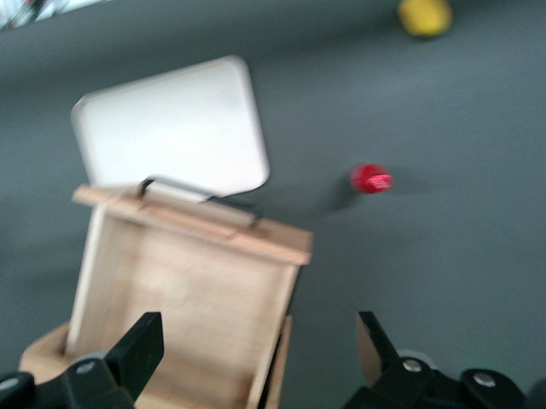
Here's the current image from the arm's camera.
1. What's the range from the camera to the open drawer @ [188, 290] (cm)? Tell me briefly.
It's about 44.5 cm away.
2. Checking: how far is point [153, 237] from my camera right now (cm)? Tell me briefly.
I'd estimate 43.9 cm.
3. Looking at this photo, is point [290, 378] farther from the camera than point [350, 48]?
Yes.
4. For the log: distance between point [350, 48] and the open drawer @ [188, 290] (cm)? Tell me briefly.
~53.7 cm
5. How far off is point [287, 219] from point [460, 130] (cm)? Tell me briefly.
Just about 38.7 cm.
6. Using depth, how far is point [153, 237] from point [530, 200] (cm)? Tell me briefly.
My estimate is 70.3 cm.
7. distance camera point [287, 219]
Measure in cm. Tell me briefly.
Roughly 69.6 cm from the viewpoint.
